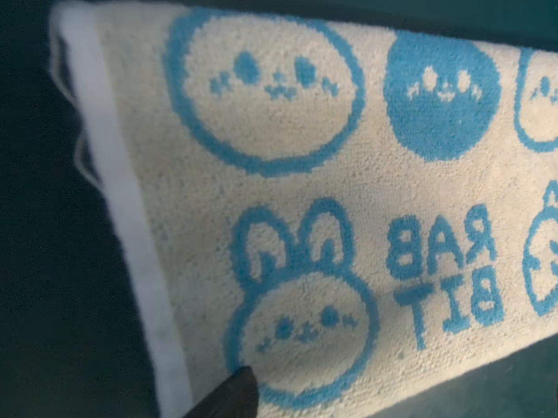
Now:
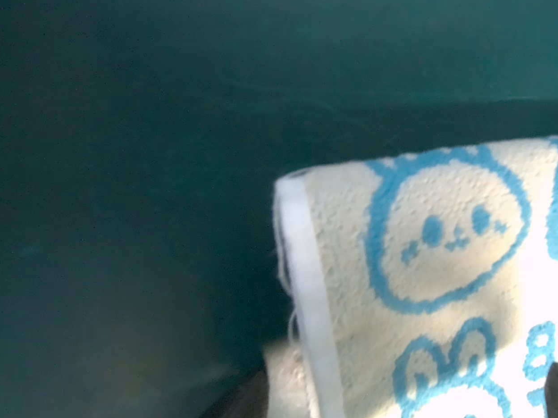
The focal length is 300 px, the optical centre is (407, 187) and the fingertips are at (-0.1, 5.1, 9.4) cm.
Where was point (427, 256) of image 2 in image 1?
[244, 94]
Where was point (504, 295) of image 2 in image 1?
[356, 177]
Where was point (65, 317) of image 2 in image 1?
out of view
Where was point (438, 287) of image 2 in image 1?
[268, 143]
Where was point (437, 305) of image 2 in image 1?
[275, 170]
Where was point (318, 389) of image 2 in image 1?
[119, 227]
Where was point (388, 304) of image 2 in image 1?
[201, 141]
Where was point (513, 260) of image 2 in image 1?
[356, 135]
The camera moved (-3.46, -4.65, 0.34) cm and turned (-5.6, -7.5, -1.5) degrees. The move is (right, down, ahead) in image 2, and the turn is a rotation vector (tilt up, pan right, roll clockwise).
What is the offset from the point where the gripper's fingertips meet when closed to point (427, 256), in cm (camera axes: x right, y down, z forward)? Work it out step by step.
In image 1: (244, 94)
Lens distortion: small
Without the rotation = (244, 94) rotated by (5.6, 7.5, 1.5) degrees = (290, 64)
Parallax in y = 64 − 256 = -192 px
Pixels from centre = 64 − 187 = -123 px
Depth = (focal length × move down − pixels from centre × move ahead) ÷ parallax = (300 × (-4.65) − (-123) × 0.34) ÷ (-192) = (-1395 − (-41.82)) ÷ (-192) = -1353.18 ÷ (-192) = 7.0 cm
Right of the camera = (x − centre x) × depth ÷ focal length = (427 − 407) × 7.0 ÷ 300 = 0.5 cm
Down from the camera = (y − centre y) × depth ÷ focal length = (256 − 187) × 7.0 ÷ 300 = 1.6 cm
Offset = (right, down, depth) − fingertips = (0.5, 1.6, 7.0) − (-0.1, 5.1, 9.4) = (0.6, -3.5, -2.4) cm
Between the fingers? no
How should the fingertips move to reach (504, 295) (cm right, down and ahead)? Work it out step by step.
In image 1: (356, 177)
Lens distortion: small
Without the rotation = (356, 177) rotated by (5.6, 7.5, 1.5) degrees = (396, 147)
Parallax in y = 147 − 295 = -148 px
Pixels from centre = 147 − 187 = -40 px
Depth = (focal length × move down − pixels from centre × move ahead) ÷ parallax = (300 × (-4.65) − (-40) × 0.34) ÷ (-148) = (-1395 − (-13.6)) ÷ (-148) = -1381.4 ÷ (-148) = 9.3 cm
Right of the camera ≈ 3.0 cm
Down from the camera ≈ 3.2 cm
Offset = (right, down, depth) − fingertips = (3.0, 3.2, 9.3) − (-0.1, 5.1, 9.4) = (3.1, -1.9, -0.1) cm
Between the fingers? maybe
